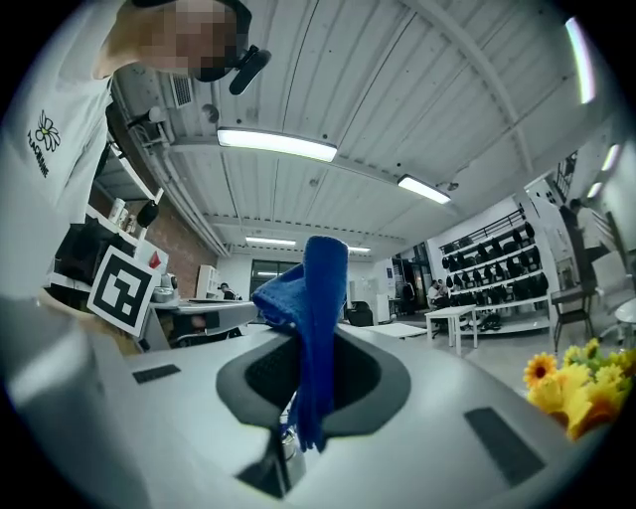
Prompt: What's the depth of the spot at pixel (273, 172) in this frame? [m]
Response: Approximately 2.05 meters

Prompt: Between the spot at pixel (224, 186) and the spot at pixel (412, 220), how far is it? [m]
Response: Approximately 4.11 meters

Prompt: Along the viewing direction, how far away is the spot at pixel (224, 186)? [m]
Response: Approximately 2.19 meters

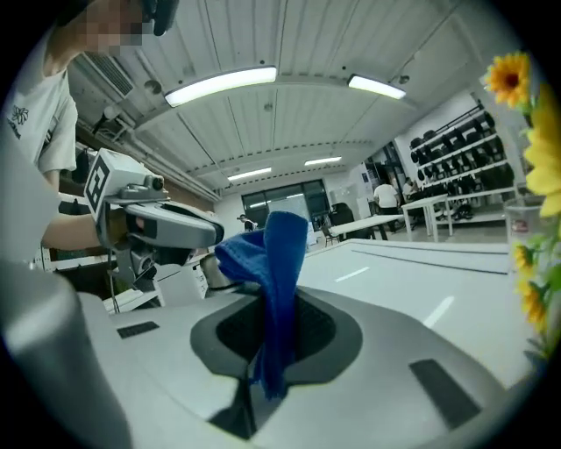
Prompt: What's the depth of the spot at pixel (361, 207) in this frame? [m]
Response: Approximately 4.70 meters

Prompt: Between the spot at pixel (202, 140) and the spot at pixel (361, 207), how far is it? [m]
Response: Approximately 5.43 meters

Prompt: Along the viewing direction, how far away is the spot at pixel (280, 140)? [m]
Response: Approximately 2.82 meters

